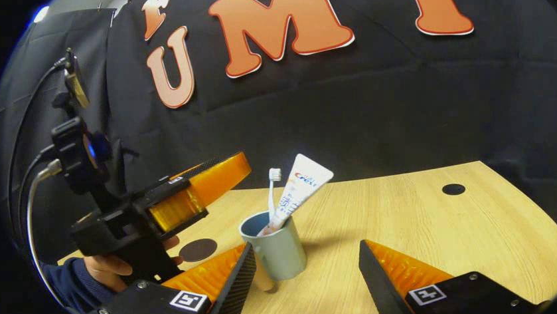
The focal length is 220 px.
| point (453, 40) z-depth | 10.7 inches. |
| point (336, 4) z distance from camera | 13.7 inches. |
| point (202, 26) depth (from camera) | 19.4 inches. |
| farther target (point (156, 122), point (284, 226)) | Point (156, 122). |
